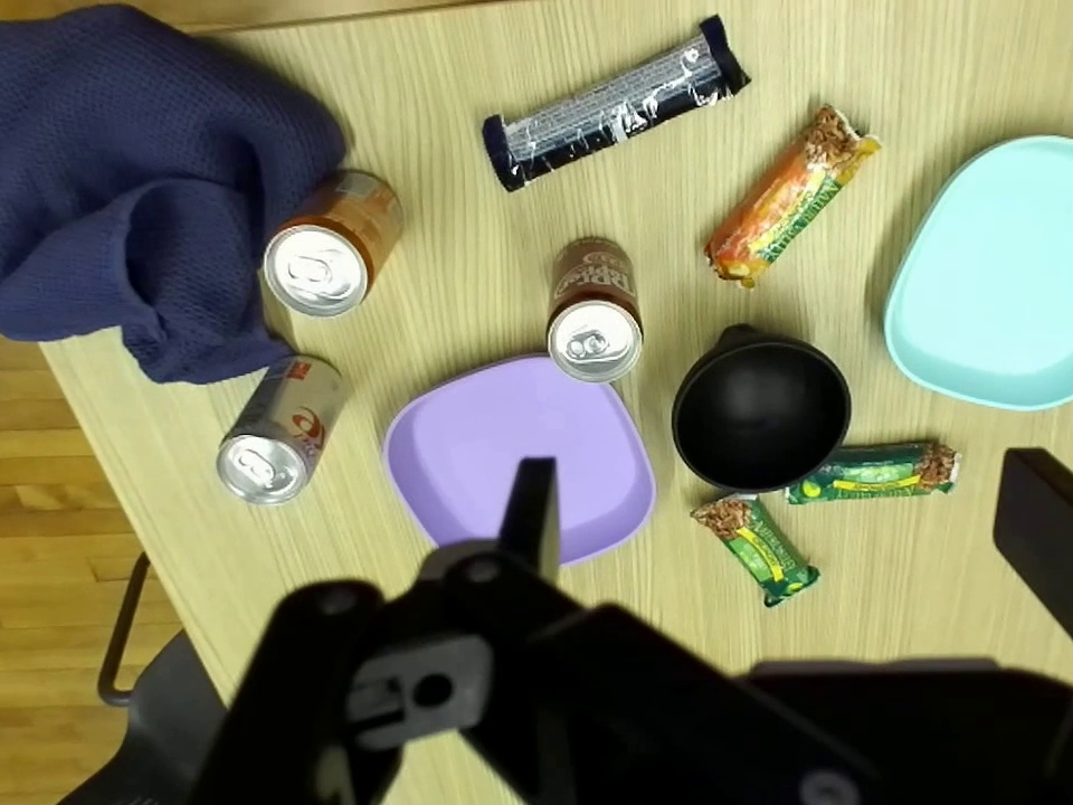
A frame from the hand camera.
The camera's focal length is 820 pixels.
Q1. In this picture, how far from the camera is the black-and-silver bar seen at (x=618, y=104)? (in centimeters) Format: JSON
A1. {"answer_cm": 48.4}

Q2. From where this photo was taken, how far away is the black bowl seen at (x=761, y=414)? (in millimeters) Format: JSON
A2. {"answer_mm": 607}

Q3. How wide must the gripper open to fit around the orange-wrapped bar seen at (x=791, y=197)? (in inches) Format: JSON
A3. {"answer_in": 1.6}

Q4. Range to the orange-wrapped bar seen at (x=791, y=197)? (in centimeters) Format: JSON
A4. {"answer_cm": 50.5}

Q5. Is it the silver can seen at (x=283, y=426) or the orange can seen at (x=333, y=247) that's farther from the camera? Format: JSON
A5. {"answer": "silver can"}

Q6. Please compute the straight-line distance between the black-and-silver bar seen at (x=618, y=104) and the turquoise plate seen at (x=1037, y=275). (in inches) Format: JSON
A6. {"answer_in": 12.3}

